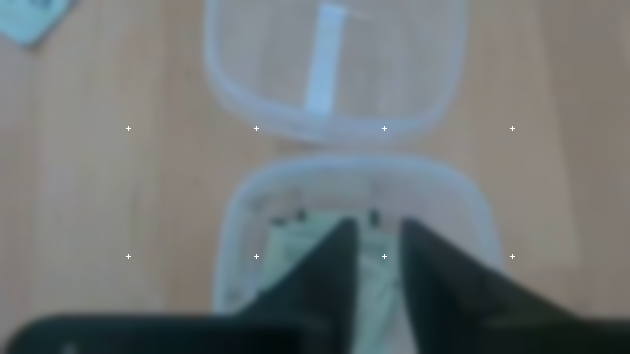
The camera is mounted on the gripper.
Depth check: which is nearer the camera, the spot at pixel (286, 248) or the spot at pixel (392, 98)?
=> the spot at pixel (286, 248)
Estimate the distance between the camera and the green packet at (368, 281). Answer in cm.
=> around 15.7 centimeters
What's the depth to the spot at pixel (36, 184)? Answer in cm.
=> around 15.9 centimeters
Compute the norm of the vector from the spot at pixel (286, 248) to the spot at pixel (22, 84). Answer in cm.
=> around 12.9 centimeters
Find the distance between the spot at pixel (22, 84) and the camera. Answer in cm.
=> around 16.7 centimeters
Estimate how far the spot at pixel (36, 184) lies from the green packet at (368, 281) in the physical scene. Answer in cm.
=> around 13.8 centimeters
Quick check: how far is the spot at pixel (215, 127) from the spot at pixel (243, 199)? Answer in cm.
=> around 3.5 centimeters
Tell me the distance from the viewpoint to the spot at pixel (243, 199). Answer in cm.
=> around 16.4 centimeters
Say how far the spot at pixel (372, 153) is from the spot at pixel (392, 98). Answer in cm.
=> around 3.0 centimeters
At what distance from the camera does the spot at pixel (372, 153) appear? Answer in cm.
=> around 18.0 centimeters
